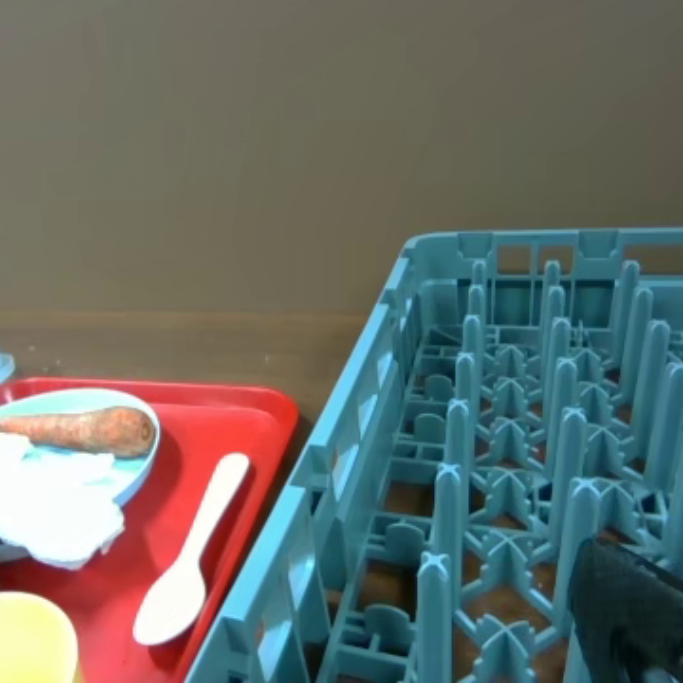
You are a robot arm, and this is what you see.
[request] How far past the fingertips, in the pointing direction, is the carrot at column 114, row 429, in cm? Round it. Don't use digits.
[reply] thirty centimetres
[request] How far past the fingertips, in the pointing direction, is the spoon at column 173, row 604, in cm? Round it. Don't use digits.
[reply] sixteen centimetres
[request] Report the spoon at column 173, row 604's offset above or below the gripper's aim line in the gripper's frame. Use cm. Round it. Don't use digits.
[reply] eighteen centimetres down
